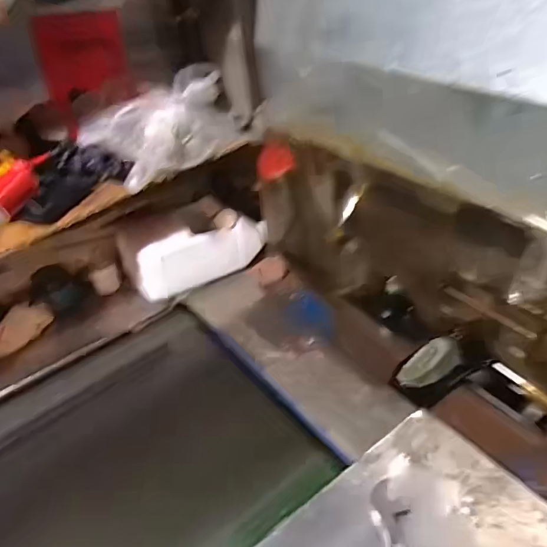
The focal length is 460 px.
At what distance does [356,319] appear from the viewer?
3.097 ft

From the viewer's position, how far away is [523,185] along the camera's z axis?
525 mm

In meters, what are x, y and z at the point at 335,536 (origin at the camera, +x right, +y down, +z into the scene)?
(0.071, 0.305, 0.539)

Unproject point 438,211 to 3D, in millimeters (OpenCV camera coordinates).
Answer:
(225, -84, 634)

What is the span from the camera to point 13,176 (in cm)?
70.4

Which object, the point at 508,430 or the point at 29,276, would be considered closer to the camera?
the point at 508,430

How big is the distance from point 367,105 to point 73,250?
2.138ft

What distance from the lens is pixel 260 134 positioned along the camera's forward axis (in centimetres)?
83.0

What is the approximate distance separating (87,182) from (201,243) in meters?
0.239

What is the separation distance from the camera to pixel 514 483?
1.878ft

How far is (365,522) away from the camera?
0.550 metres

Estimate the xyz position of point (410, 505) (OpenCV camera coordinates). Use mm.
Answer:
(168, 284, 569)

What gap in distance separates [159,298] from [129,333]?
0.088 metres

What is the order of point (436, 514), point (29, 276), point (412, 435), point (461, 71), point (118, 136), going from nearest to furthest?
point (461, 71) < point (436, 514) < point (412, 435) < point (118, 136) < point (29, 276)

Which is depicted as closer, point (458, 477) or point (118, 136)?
point (458, 477)

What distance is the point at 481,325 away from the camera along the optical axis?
783 millimetres

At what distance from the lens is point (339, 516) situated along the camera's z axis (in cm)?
55.5

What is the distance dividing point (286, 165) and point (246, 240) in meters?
0.192

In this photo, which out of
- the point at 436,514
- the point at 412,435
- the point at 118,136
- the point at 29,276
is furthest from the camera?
the point at 29,276

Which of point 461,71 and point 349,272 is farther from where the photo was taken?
point 349,272

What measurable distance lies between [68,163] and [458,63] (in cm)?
59.4

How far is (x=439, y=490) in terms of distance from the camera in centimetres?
58.1

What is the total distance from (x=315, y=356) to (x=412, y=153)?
36.3 cm
